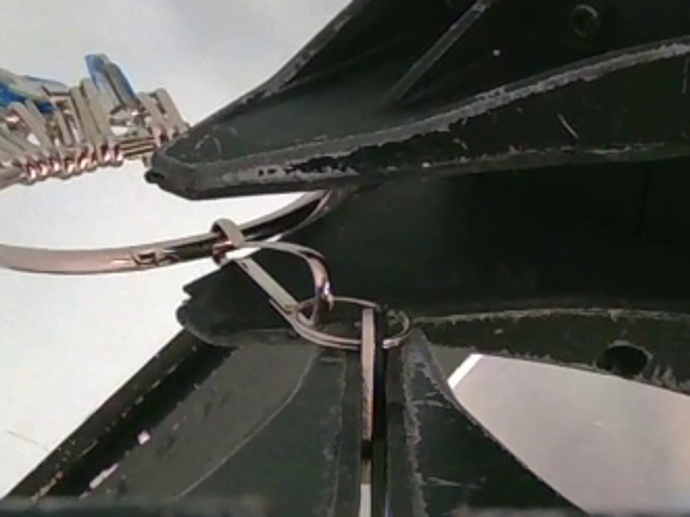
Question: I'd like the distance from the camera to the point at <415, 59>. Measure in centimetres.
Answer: 17.1 centimetres

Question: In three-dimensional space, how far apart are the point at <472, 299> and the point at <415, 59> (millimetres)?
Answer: 48 millimetres

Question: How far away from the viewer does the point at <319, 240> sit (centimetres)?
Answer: 17.6 centimetres

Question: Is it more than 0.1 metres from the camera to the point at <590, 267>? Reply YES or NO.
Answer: YES

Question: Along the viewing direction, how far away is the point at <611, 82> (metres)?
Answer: 0.137 metres

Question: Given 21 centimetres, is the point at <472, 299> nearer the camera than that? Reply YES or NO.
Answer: YES

